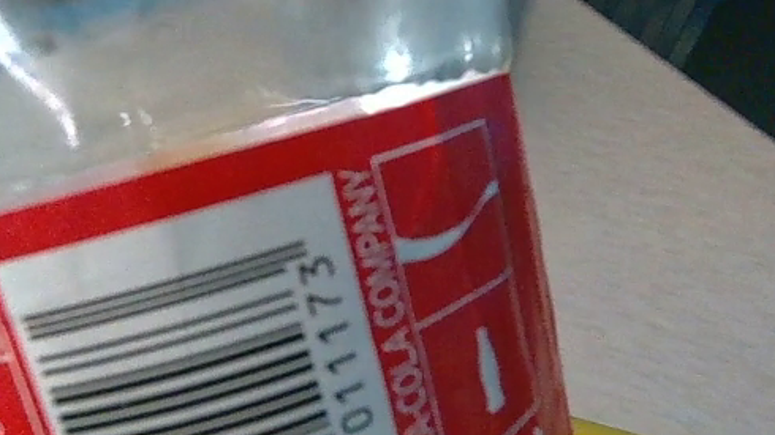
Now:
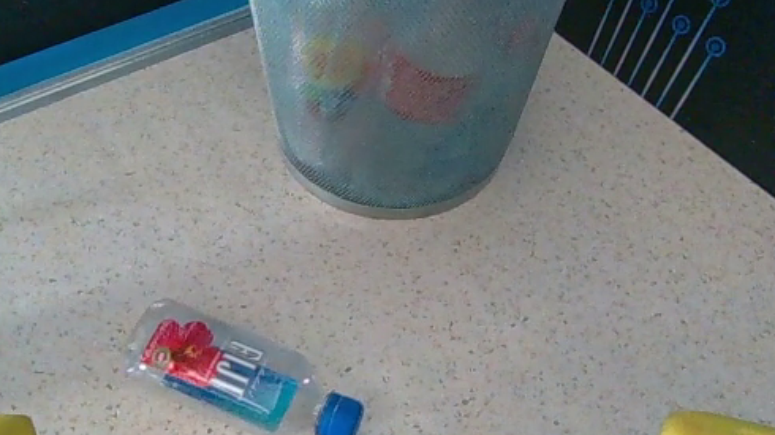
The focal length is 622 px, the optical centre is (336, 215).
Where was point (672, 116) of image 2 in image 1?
[673, 64]
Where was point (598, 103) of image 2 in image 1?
[599, 52]
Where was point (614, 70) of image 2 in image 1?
[617, 21]
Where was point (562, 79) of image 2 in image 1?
[564, 30]
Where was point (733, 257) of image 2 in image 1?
[726, 193]
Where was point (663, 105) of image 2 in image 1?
[664, 53]
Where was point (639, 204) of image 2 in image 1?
[634, 144]
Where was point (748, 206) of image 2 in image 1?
[745, 147]
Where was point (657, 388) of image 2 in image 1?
[639, 310]
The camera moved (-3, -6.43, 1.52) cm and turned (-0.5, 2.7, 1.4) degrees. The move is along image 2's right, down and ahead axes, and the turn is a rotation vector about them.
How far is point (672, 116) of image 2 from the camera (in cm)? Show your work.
In image 1: (673, 64)
Lens distortion: small
Without the rotation = (673, 64) rotated by (0.5, -2.7, -1.4) degrees = (633, 54)
Shift in y = 54 - 116 = -62 px
Pixels from centre = 54 - 215 = -161 px
Depth = (focal length * move down - pixels from centre * move ahead) / shift = (622 * (-6.43) - (-161) * 1.52) / (-62) = (-3999.46 - (-244.72)) / (-62) = -3754.74 / (-62) = 60.6 cm
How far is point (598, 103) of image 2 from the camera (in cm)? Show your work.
In image 1: (599, 52)
Lens distortion: small
Without the rotation = (599, 52) rotated by (0.5, -2.7, -1.4) degrees = (562, 43)
Shift in y = 43 - 103 = -60 px
Pixels from centre = 43 - 215 = -172 px
Depth = (focal length * move down - pixels from centre * move ahead) / shift = (622 * (-6.43) - (-172) * 1.52) / (-60) = (-3999.46 - (-261.44)) / (-60) = -3738.02 / (-60) = 62.3 cm
